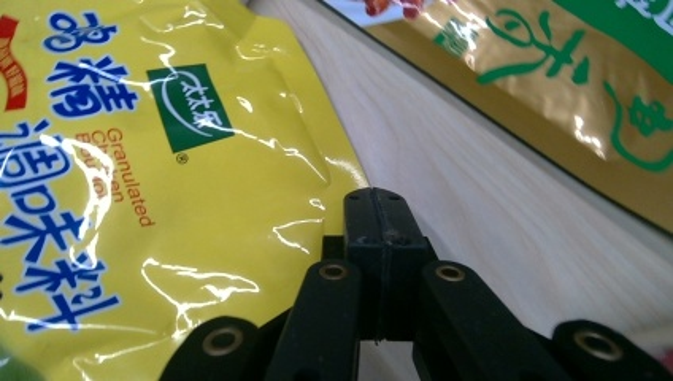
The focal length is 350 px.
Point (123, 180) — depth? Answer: About 3.9 in.
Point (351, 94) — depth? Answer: About 5.2 in.
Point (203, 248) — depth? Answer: About 4.0 in.
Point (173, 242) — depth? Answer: About 3.9 in.
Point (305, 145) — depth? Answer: About 3.8 in.
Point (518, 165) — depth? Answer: About 4.9 in.
